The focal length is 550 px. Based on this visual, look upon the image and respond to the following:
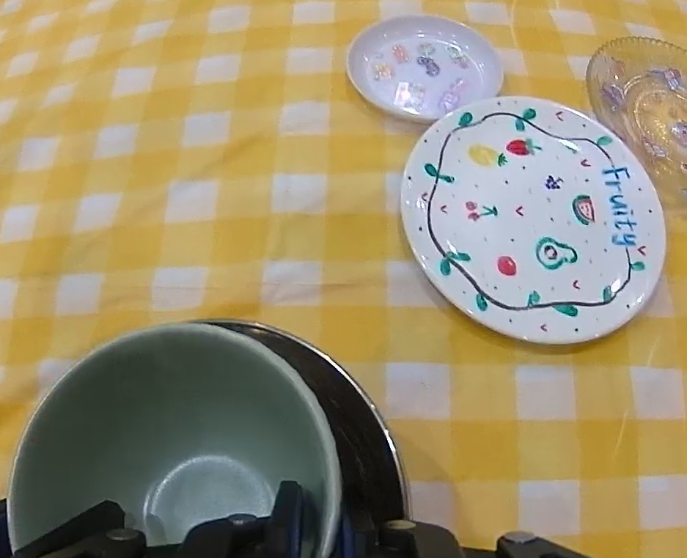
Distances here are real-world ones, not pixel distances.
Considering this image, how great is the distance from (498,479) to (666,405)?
0.335ft

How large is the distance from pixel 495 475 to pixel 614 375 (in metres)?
0.083

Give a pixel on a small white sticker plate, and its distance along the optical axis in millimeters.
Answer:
(425, 64), 345 millimeters

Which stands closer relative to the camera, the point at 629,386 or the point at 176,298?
the point at 629,386

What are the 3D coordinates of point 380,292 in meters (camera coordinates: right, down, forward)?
(0.019, 0.007, 0.284)

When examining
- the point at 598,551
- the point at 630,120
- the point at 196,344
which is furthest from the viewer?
the point at 630,120

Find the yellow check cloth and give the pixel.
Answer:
(37, 165)

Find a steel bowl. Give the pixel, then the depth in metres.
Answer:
[366, 437], 0.150 metres

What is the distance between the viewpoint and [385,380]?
26.5cm

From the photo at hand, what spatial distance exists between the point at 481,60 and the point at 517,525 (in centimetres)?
28.3

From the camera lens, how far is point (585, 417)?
0.250 metres

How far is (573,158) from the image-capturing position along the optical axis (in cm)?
29.8

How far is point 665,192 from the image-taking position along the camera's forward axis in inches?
11.36

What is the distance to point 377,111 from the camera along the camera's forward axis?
0.334m

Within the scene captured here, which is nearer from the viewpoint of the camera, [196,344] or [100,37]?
[196,344]

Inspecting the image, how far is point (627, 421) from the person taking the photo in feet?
0.811

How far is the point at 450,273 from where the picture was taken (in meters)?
0.274

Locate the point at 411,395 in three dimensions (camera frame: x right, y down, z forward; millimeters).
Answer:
(33, 56, 261)

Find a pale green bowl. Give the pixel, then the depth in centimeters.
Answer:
(183,416), 15.8 centimeters

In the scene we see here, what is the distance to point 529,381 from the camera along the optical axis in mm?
259

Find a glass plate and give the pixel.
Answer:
(682, 125)

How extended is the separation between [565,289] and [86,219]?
0.929ft
